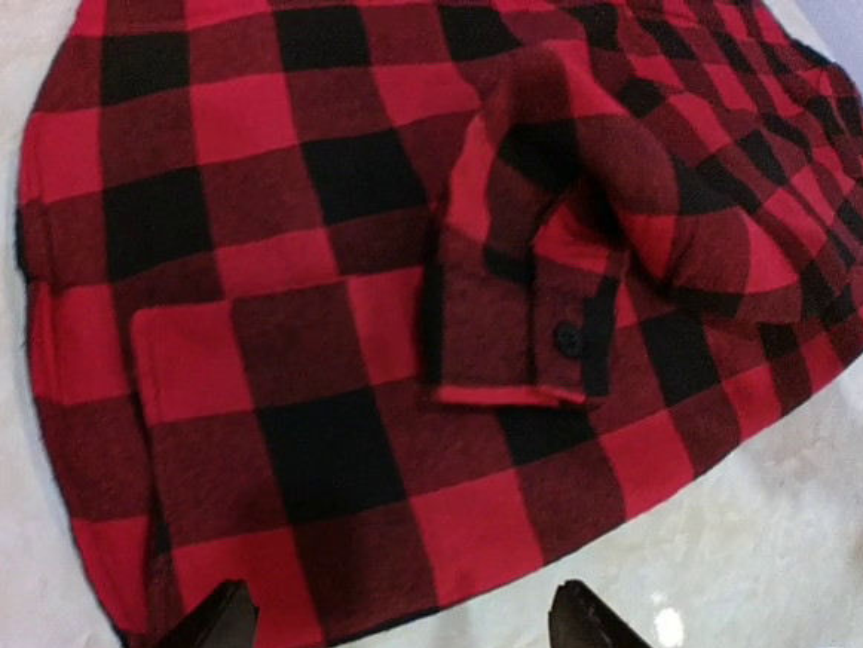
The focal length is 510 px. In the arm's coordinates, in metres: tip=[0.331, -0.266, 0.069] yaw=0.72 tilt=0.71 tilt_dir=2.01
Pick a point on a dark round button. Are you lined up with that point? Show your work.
Dark round button: pixel (568, 335)
Spot straight below the gripper: (357, 561)
Error right in the image ≈ 0.069 m
Error up in the image ≈ 0.073 m
Image right, in the arm's axes = (cos(yaw), sin(yaw)) = (cos(0.72), sin(0.72)) = (0.752, 0.659)
Image up, in the arm's axes = (-sin(yaw), cos(yaw)) = (-0.659, 0.752)
Move = error right × image right + error up × image up = 0.069 × (0.752, 0.659) + 0.073 × (-0.659, 0.752) = (0.004, 0.100) m
Target = tip + move = (0.331, -0.266) + (0.004, 0.100) = (0.335, -0.166) m
Distance to move = √(0.004² + 0.100²) = 0.100 m
Lined up (within 0.02 m)? 0.100 ≥ 0.02, so no
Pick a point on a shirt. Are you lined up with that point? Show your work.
Shirt: pixel (412, 289)
Spot straight below the gripper: (357, 561)
Error right in the image ≈ 0.018 m
Error up in the image ≈ 0.090 m
Image right, in the arm's axes = (cos(yaw), sin(yaw)) = (cos(0.72), sin(0.72)) = (0.752, 0.659)
Image up, in the arm's axes = (-sin(yaw), cos(yaw)) = (-0.659, 0.752)
Move = error right × image right + error up × image up = 0.018 × (0.752, 0.659) + 0.090 × (-0.659, 0.752) = (-0.046, 0.080) m
Target = tip + move = (0.331, -0.266) + (-0.046, 0.080) = (0.285, -0.186) m
Distance to move = √((-0.046)² + 0.080²) = 0.092 m
Lined up (within 0.02 m)? 0.092 ≥ 0.02, so no
